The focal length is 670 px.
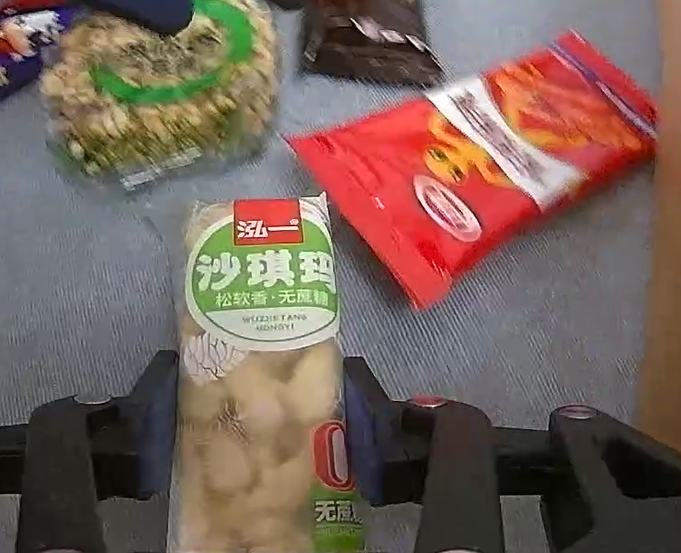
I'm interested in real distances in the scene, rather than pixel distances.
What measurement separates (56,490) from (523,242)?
16.7 centimetres

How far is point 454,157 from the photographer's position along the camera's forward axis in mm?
210

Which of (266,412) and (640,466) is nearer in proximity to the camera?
(640,466)

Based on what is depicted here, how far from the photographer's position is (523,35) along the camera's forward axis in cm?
25.6

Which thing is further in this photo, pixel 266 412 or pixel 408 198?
pixel 408 198

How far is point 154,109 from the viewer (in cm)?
20.5

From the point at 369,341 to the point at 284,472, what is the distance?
3.15 inches

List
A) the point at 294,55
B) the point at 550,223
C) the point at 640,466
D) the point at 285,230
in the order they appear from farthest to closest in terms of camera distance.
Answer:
the point at 294,55
the point at 550,223
the point at 285,230
the point at 640,466

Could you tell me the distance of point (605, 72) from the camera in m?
0.240

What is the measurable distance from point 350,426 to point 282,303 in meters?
0.026

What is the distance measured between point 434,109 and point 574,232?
0.202 ft

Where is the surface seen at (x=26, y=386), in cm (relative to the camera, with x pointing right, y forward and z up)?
(-8.9, 17.9, -3.4)

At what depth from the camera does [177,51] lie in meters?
0.217

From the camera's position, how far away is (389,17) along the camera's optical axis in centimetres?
24.0

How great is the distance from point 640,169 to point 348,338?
4.76 inches

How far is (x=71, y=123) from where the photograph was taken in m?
0.206

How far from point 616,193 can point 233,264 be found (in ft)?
0.478

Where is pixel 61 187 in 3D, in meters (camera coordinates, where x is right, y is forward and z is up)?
(-0.095, 0.216, 0.030)

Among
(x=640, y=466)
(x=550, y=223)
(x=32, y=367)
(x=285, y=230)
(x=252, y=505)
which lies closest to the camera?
(x=640, y=466)

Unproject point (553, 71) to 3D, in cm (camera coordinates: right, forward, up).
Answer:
(8.2, 23.9, 7.5)

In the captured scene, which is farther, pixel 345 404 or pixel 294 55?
pixel 294 55

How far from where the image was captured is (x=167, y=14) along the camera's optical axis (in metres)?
0.172

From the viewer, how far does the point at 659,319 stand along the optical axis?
0.174m
